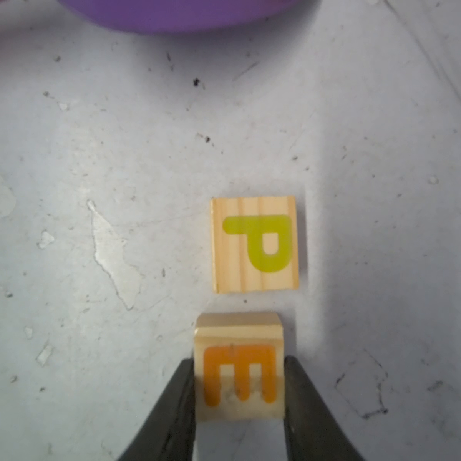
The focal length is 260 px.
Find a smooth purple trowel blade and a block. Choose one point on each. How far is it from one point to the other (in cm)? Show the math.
Smooth purple trowel blade: pixel (149, 16), depth ≈ 7.0 cm
Block: pixel (254, 224), depth ≈ 8.7 cm
Gap across the image ≈ 6.1 cm
Depth gap = 8.7 − 7.0 = 1.7 cm
Distance = √(gap across the image² + depth gap²) = √(6.1² + 1.7²) = 6.3 cm
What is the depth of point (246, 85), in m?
0.102
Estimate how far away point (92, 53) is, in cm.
9.7
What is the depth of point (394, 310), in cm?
10.5
